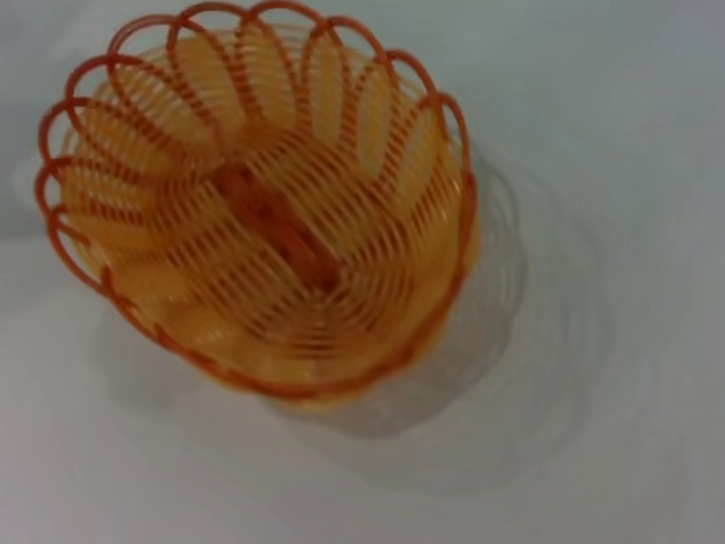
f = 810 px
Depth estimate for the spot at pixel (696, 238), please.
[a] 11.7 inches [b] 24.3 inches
[a] 11.7 inches
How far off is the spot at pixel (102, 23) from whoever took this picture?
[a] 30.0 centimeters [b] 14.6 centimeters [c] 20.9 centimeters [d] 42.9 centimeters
[d] 42.9 centimeters
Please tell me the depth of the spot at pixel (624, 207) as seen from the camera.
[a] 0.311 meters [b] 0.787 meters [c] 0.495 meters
[a] 0.311 meters
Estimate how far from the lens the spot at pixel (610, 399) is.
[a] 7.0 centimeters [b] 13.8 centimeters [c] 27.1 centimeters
[c] 27.1 centimeters
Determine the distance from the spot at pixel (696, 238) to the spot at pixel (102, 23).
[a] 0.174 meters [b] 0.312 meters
[b] 0.312 meters
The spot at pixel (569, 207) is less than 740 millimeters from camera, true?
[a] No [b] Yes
[b] Yes
